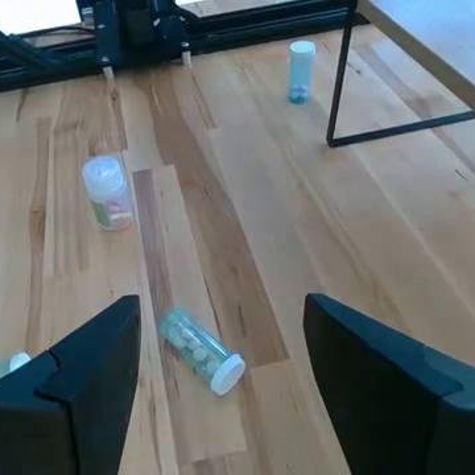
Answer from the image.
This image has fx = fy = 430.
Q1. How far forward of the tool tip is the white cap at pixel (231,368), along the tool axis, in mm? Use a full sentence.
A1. The forward distance from the fingertips along the gripper's pointing direction to the white cap at pixel (231,368) is 130 mm.

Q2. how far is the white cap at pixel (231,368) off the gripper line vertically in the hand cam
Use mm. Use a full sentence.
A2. Measured in the wrist cam image, the white cap at pixel (231,368)'s vertical distance from the end effector's aim line is 117 mm down.

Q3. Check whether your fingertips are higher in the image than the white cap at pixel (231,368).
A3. Yes.

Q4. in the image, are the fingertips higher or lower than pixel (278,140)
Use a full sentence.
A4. In the image, the fingertips appear lower than pixel (278,140).

